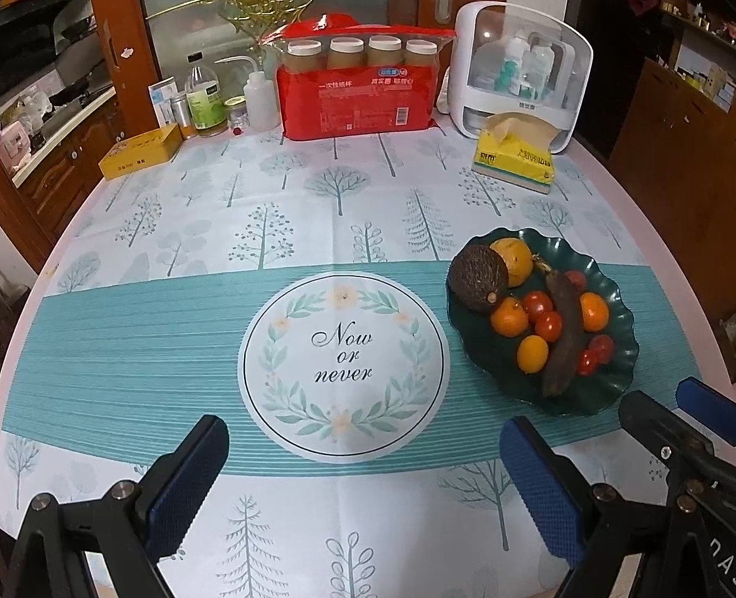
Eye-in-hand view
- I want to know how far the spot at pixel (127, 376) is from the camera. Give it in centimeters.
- 29.0 cm.
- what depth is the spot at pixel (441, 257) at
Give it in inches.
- I'd say 15.5 in.
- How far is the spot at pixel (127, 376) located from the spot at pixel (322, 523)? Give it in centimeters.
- 25.3 cm
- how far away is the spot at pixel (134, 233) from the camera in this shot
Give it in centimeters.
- 42.6 cm from the camera.
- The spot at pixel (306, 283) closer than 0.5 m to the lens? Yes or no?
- Yes
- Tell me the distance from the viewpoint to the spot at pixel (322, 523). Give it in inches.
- The depth is 8.7 in.
